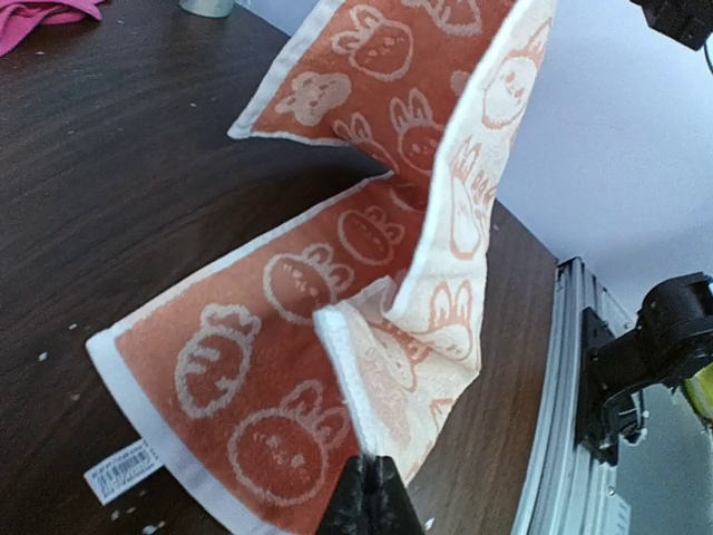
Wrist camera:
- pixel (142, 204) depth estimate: 20 cm.
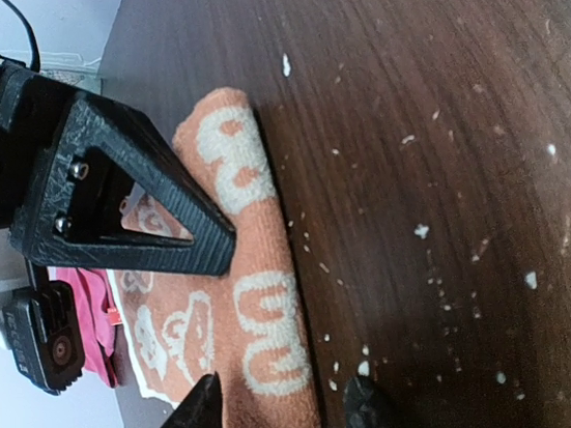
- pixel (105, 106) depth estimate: 10 cm.
